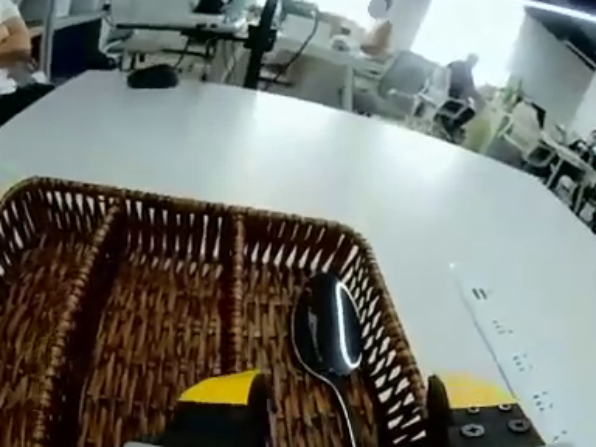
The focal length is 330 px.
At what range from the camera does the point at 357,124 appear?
0.589 m

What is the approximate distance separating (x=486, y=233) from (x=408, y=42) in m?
3.708

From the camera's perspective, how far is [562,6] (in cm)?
241.8

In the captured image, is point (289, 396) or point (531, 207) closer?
point (289, 396)

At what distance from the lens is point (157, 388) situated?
0.144m

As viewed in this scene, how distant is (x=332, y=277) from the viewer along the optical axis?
202mm

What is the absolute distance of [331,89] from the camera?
2186 millimetres

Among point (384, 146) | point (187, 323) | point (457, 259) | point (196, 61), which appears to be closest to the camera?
point (187, 323)

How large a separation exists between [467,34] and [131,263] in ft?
14.207

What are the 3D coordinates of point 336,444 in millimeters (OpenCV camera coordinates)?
(16, 113, 140)

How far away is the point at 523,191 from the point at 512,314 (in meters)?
0.491

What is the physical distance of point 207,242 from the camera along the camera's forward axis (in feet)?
0.711

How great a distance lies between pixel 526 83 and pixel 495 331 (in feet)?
15.368

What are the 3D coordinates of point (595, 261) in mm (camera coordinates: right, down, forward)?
(586, 71, 453)

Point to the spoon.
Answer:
(331, 331)

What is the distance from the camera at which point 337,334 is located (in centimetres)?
17.4

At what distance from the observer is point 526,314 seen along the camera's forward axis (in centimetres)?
27.3

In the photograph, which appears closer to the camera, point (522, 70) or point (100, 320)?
point (100, 320)
